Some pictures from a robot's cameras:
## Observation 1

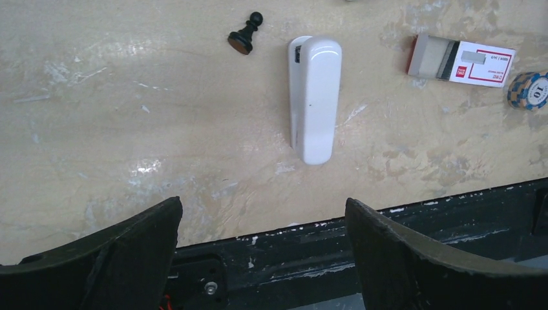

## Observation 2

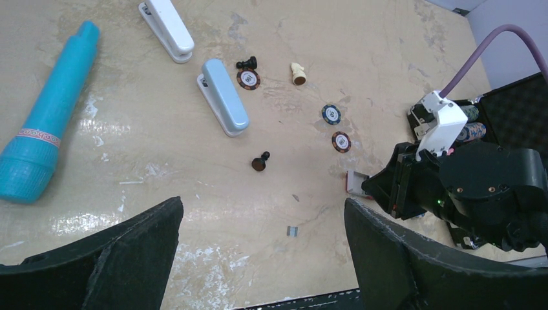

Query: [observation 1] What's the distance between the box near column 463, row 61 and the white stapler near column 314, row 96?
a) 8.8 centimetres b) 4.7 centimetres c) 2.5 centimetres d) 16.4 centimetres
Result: d)
